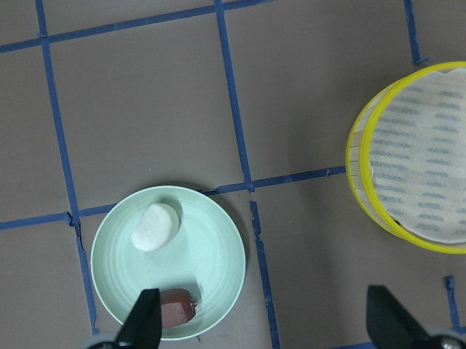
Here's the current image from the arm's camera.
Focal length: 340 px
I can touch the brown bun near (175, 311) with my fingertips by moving 88 mm to the left, 139 mm down and 243 mm forward.
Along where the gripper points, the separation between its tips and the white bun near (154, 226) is 254 mm.
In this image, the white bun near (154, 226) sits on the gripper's left.
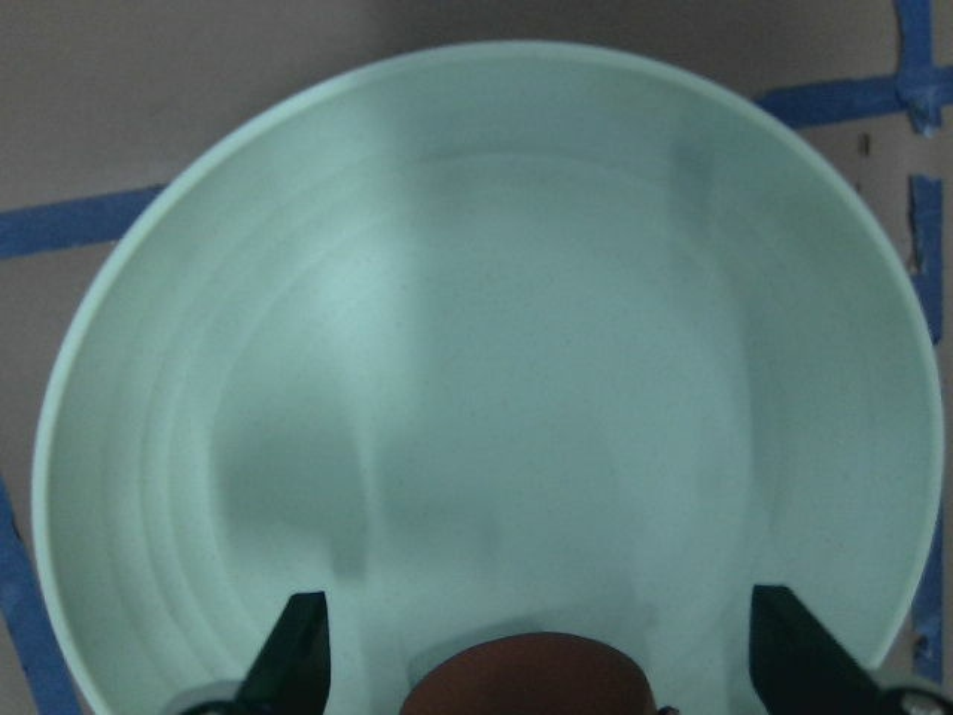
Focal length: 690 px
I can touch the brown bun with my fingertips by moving 1 mm to the left, 21 mm down and 4 mm forward.
